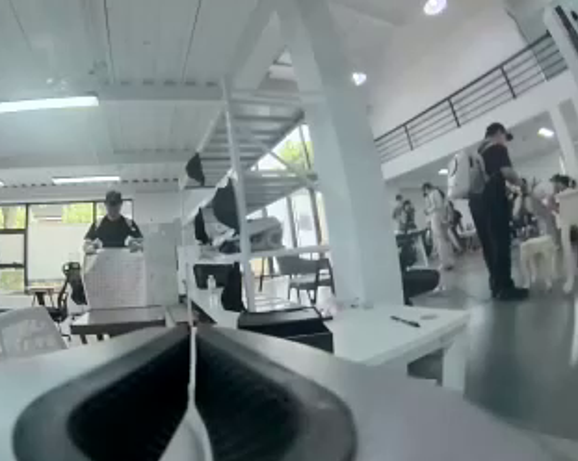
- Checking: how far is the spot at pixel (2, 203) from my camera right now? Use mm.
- ~3367 millimeters.
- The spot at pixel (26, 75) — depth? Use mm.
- ~1611 millimeters.
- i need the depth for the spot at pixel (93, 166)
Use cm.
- ~366.9 centimeters.
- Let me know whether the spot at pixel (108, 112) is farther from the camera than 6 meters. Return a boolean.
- False
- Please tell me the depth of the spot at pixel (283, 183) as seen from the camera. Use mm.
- ~1768 millimeters.
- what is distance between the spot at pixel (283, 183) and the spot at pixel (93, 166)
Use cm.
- ~368.0 centimeters.
